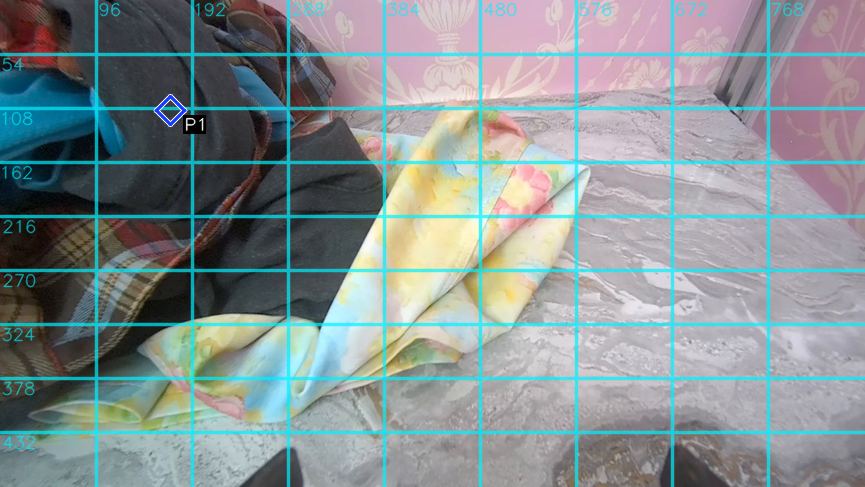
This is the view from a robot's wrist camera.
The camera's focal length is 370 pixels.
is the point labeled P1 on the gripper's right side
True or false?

False

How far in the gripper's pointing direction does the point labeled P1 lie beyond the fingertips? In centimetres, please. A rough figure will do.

11

